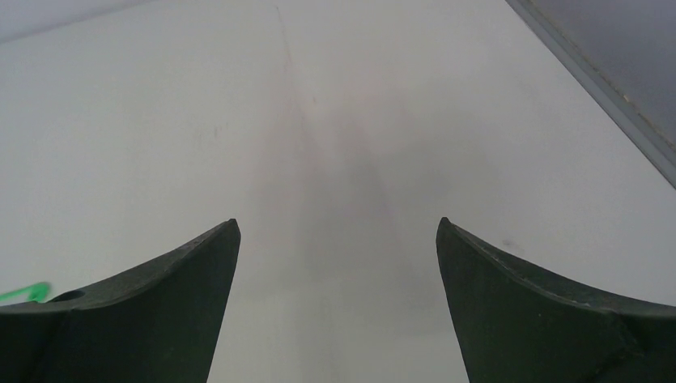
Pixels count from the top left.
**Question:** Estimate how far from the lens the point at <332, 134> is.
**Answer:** 0.293 m

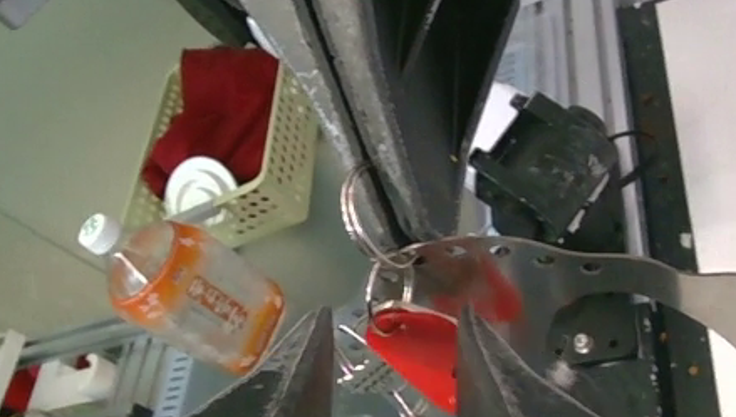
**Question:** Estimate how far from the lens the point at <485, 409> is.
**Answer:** 0.096 m

